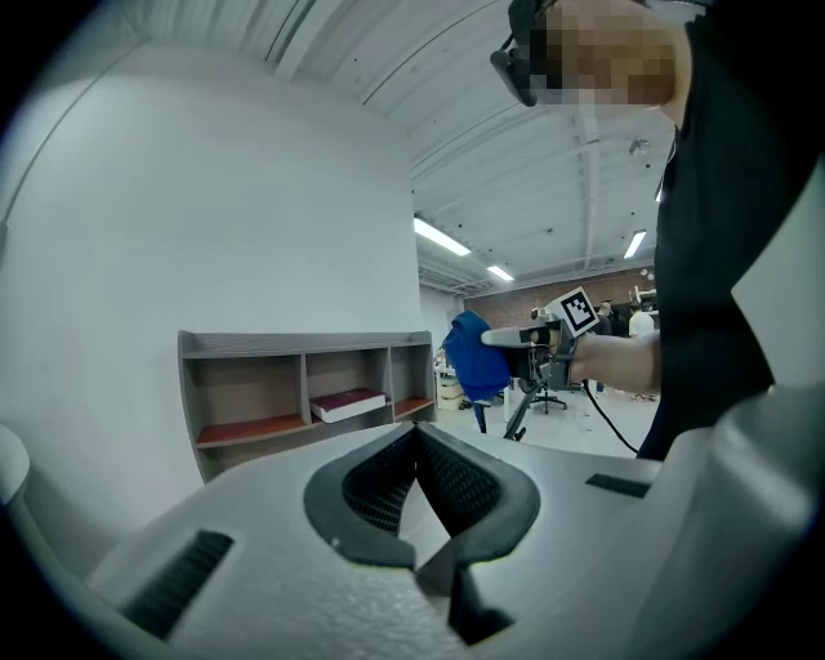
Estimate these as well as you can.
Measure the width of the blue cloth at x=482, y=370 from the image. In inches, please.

Maybe 2.8 in.

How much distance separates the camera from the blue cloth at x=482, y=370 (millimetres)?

It's about 299 mm away.

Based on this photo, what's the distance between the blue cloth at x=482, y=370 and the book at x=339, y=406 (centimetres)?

Just about 41.8 cm.

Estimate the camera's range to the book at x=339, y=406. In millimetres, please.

The depth is 514 mm.

